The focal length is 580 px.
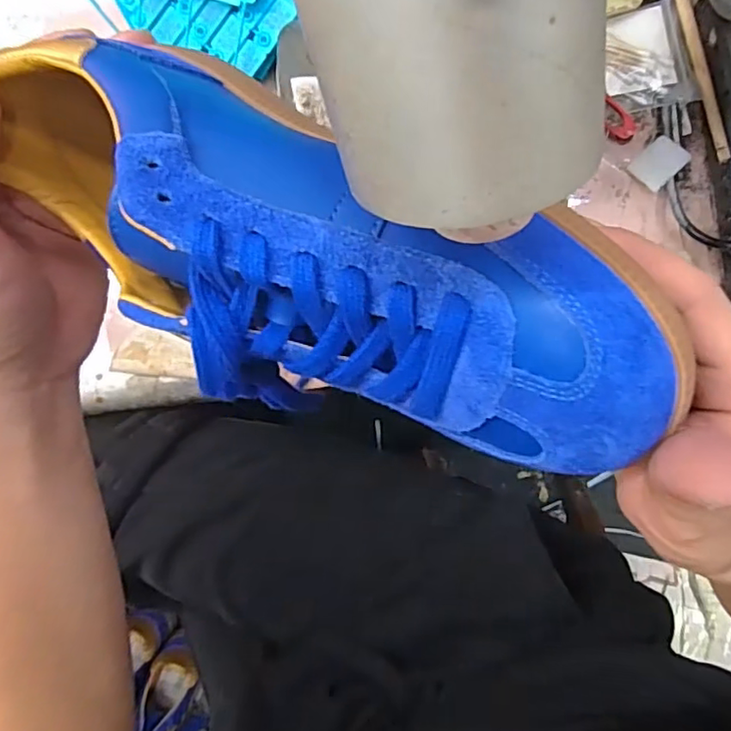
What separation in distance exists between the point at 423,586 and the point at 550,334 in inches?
14.26

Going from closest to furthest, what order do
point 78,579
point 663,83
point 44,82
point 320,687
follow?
1. point 44,82
2. point 78,579
3. point 663,83
4. point 320,687

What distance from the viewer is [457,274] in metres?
0.15

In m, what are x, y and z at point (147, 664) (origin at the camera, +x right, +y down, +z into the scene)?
(-0.314, 0.441, 1.023)

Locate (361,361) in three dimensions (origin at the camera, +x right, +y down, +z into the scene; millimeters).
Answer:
(0, -2, 166)

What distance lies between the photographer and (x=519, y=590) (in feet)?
1.45

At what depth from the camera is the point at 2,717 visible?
29.2 centimetres

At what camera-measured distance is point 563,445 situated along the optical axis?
158 mm

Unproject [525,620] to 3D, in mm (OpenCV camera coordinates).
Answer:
(120, 182, 436)

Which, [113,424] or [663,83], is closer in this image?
[663,83]

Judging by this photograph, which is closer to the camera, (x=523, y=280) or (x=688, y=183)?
(x=523, y=280)

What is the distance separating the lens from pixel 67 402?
0.965ft

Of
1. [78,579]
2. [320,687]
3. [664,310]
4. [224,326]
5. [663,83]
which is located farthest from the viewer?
[320,687]

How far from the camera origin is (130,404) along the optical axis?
1.616 ft

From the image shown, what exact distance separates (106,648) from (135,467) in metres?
0.18

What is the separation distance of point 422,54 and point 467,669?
1.451ft

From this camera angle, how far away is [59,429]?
0.938 ft

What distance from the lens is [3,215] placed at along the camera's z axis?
0.26m

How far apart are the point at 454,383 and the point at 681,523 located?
3.42 inches

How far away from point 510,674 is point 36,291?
1.249 feet

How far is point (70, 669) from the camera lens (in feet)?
1.00

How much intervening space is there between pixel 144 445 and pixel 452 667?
0.920ft

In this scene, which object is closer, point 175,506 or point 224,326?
point 224,326
